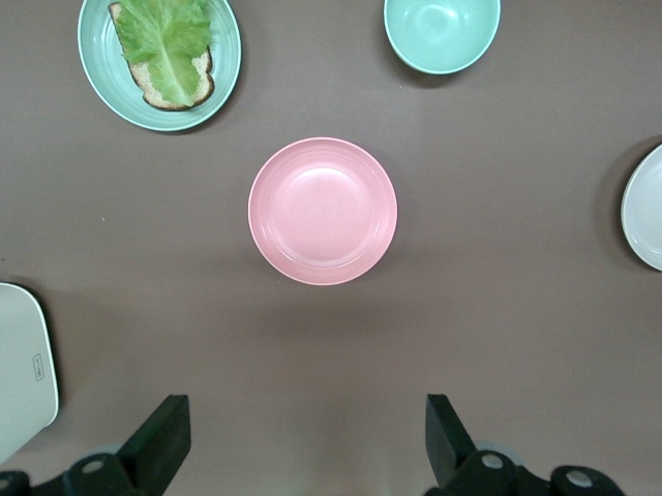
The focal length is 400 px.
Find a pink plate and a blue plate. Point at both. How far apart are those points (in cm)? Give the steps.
Pink plate: at (323, 207), depth ≈ 55.5 cm
Blue plate: at (99, 49), depth ≈ 50.5 cm
Difference across the image ≈ 34.4 cm
Depth difference = 55.5 - 50.5 = 5.0 cm
Straight-line distance = √(difference across the image² + depth difference²) = √(34.4² + 5.0²) = 34.8 cm
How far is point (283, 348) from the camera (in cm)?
59.9
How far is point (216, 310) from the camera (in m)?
0.59
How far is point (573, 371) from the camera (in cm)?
60.7
